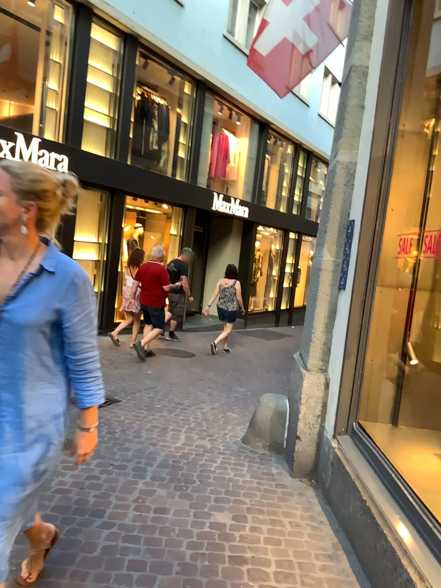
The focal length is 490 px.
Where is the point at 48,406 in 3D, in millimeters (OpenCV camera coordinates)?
(-526, 365, 1499)

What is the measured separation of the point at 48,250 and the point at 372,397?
2.21 metres

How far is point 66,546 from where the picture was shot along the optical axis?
223cm

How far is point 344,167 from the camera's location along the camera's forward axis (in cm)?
322

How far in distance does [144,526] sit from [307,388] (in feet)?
4.54

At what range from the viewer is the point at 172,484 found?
297 cm

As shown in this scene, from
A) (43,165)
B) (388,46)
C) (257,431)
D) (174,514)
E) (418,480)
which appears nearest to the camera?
(43,165)

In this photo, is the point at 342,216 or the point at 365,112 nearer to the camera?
the point at 365,112

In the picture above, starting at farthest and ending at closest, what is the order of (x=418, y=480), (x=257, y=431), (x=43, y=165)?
(x=257, y=431), (x=418, y=480), (x=43, y=165)

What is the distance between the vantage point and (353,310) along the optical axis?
297cm

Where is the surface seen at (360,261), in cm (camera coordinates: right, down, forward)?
(85, -15, 293)

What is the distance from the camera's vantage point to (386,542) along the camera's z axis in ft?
6.61

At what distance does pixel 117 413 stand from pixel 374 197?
2.81 m

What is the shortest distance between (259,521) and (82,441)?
1372 millimetres

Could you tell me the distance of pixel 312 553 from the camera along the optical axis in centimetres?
236

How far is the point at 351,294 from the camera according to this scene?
9.80 ft

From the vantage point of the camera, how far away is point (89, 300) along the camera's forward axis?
5.14ft

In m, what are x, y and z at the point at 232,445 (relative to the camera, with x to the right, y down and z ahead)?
(0.09, 1.21, 3.75)

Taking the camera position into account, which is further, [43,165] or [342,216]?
[342,216]

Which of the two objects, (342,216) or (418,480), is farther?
(342,216)

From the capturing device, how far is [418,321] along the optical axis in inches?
115

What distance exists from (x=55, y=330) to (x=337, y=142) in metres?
2.57

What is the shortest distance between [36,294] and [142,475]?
77.3 inches
